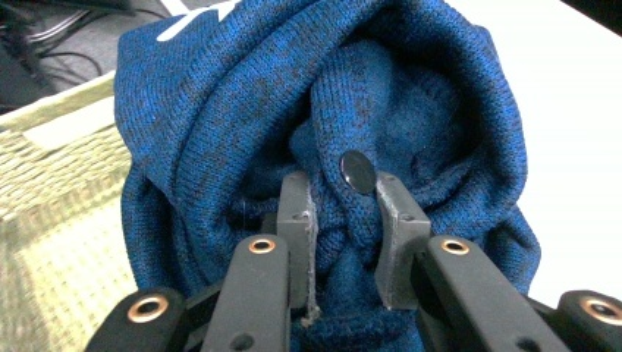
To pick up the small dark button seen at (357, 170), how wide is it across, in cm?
1.4 cm
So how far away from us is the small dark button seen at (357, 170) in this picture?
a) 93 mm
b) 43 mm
a
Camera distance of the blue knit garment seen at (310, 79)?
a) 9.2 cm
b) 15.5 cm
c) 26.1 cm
a
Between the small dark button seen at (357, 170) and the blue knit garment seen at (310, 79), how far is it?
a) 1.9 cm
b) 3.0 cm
b
